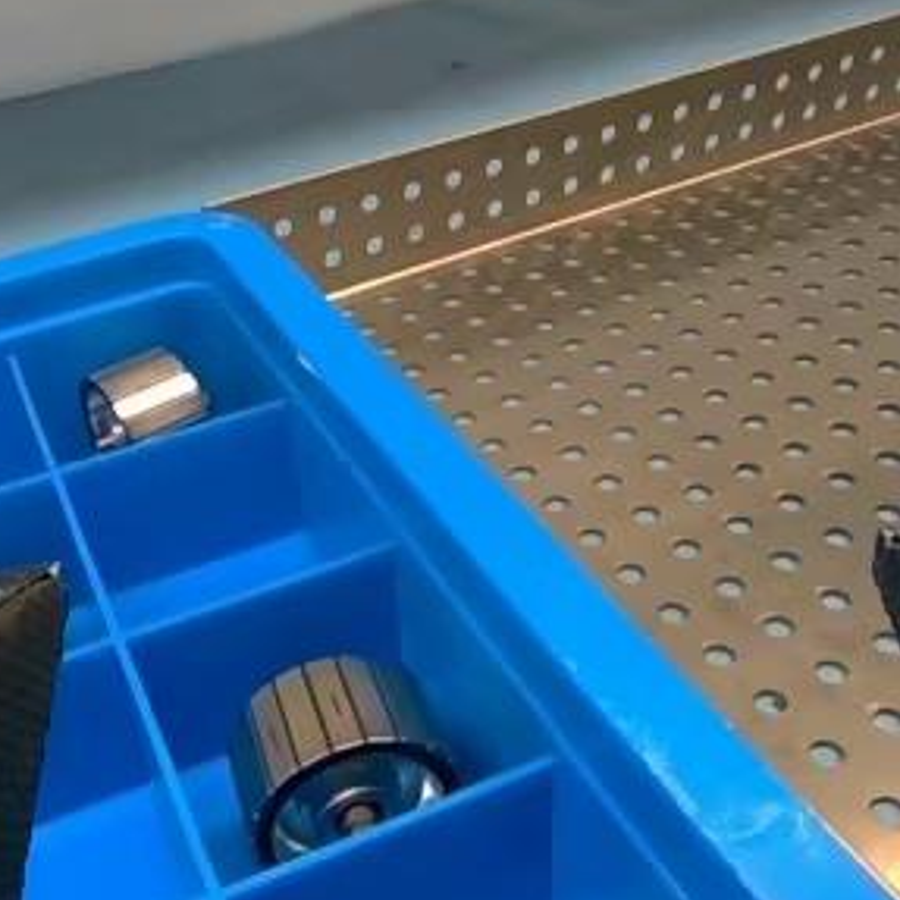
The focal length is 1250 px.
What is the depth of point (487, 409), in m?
0.351
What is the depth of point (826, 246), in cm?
41.6
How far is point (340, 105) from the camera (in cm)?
56.5
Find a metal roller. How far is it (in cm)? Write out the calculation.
Pixel: (340, 754)
Edge pixels: (238, 785), (424, 711)
Apparent span = sqrt((424 - 238)^2 + (785 - 711)^2) = 200 px
Physical span ≈ 3.4 cm
Distance from the camera = focal length * physical span / apparent span = 1250 * 3.4 / 200 = 21.2 cm
